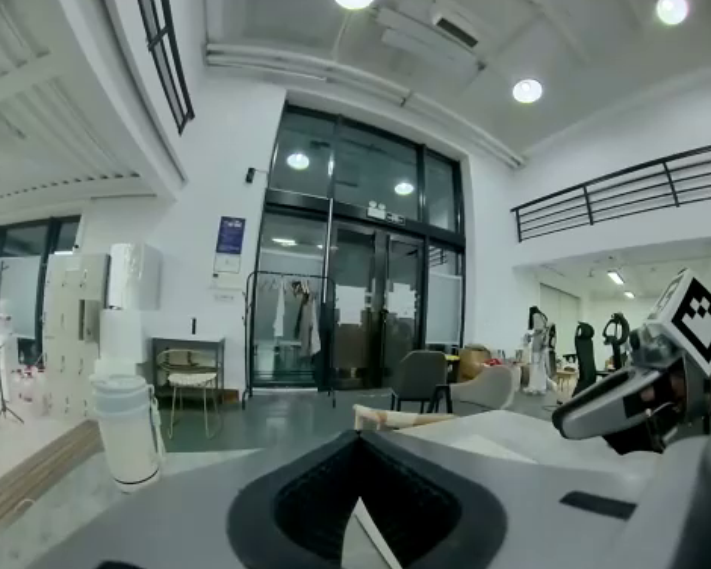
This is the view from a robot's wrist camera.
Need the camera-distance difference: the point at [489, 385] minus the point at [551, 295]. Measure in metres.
-3.76

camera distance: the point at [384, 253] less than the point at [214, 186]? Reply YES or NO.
NO

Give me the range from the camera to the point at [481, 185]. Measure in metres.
4.12

